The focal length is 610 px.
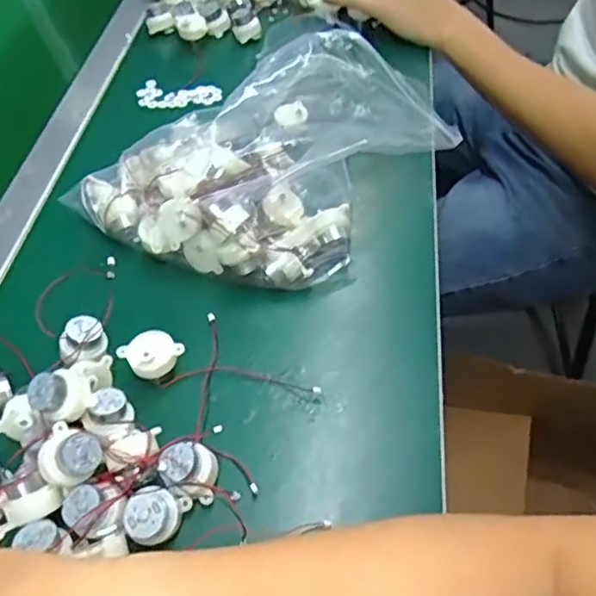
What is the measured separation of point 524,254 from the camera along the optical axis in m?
0.737

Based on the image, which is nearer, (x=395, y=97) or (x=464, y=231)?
(x=395, y=97)

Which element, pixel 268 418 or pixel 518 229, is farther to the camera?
pixel 518 229

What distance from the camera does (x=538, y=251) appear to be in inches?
29.09

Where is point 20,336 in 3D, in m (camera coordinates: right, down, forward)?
(-0.210, 0.029, 0.459)

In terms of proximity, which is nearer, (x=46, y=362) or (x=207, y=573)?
(x=207, y=573)

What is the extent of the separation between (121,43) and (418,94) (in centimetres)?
34.9

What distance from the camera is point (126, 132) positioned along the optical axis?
597 millimetres

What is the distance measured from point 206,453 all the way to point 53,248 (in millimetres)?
245

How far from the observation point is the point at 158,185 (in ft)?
1.546

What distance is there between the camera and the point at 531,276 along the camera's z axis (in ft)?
2.550

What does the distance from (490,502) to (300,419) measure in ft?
2.309

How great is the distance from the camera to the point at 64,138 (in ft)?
1.929

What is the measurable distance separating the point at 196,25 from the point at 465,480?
2.599 feet

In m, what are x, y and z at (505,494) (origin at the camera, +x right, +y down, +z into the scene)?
(0.338, 0.321, 0.987)

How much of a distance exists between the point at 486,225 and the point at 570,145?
6.03 inches

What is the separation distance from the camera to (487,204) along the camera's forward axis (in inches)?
29.95

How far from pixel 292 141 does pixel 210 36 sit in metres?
0.252

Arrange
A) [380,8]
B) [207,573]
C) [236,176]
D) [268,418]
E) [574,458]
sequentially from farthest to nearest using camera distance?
[574,458] → [380,8] → [236,176] → [268,418] → [207,573]

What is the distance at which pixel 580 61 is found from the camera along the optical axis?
70.9 centimetres

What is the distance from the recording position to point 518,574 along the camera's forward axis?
28.8 cm

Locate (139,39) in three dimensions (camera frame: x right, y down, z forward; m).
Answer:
(-0.186, -0.303, 0.709)

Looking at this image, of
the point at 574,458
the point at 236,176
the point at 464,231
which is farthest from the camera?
the point at 574,458
